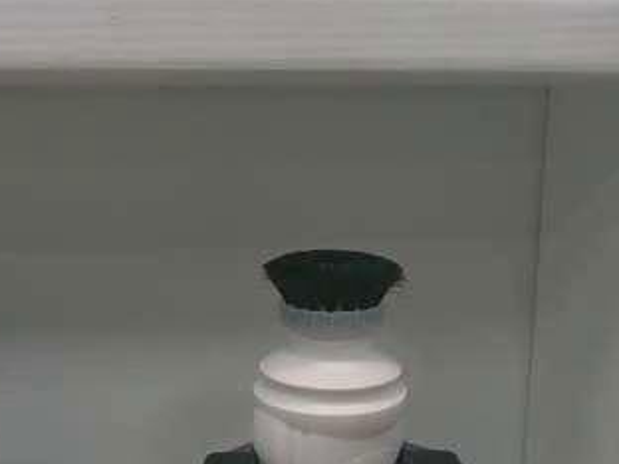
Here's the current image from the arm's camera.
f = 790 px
- camera depth of the black brush-like cap at 332,280: 19.0 cm
- depth of the spot at 110,248: 26.1 cm
- greater camera distance (the spot at 407,82, the spot at 58,165): the spot at 58,165
- farther from lens, the spot at 219,429 or the spot at 550,64: the spot at 219,429
- measured depth of the spot at 155,82: 18.0 cm
- the spot at 612,30 distance to camera: 17.8 cm
- real distance the spot at 219,429 to the black brush-like cap at 332,280: 11.1 cm
